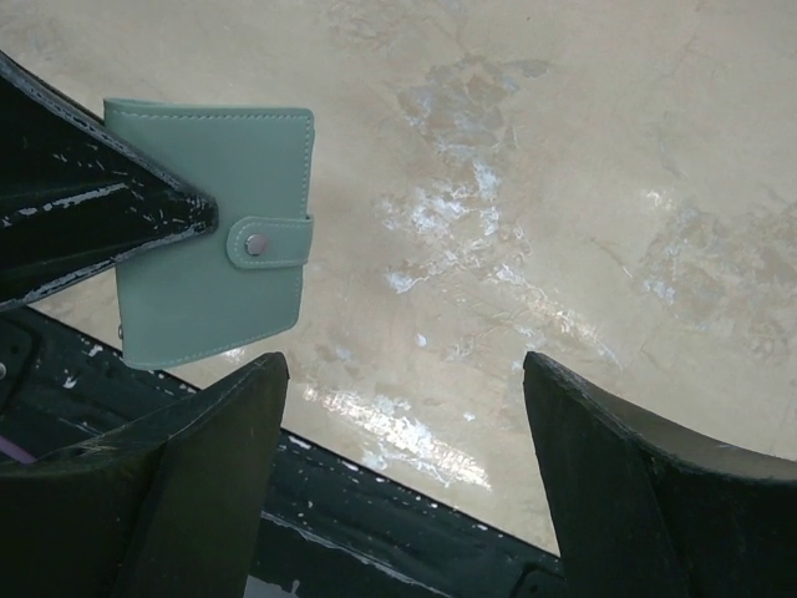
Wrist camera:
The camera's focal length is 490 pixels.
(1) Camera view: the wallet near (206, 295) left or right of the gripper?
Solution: left
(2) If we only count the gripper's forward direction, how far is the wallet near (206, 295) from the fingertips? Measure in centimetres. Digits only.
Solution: 4.7
